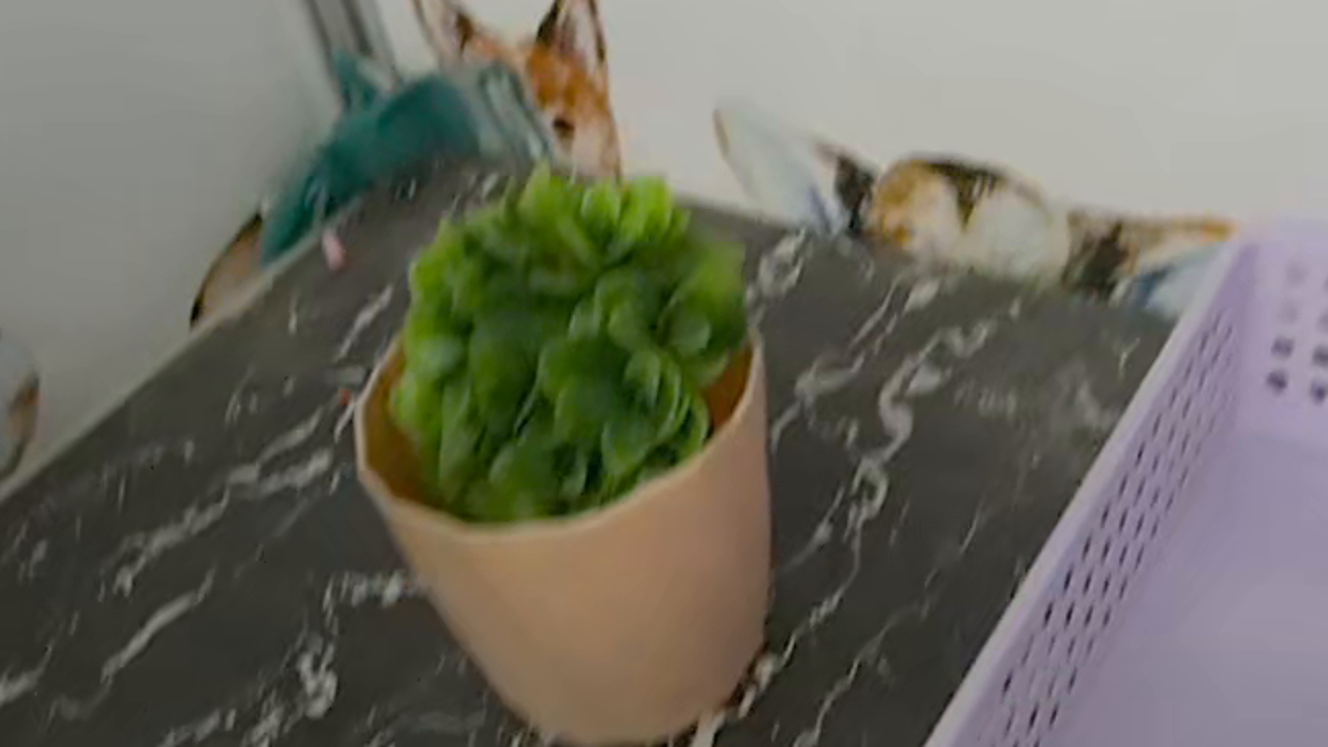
how wide would u say the potted plant at pixel column 567, row 393 is
No need to be exact.
The potted plant at pixel column 567, row 393: about 14 cm.
camera to the potted plant at pixel column 567, row 393 distance pls
No need to be exact.
Roughly 43 cm from the viewpoint.
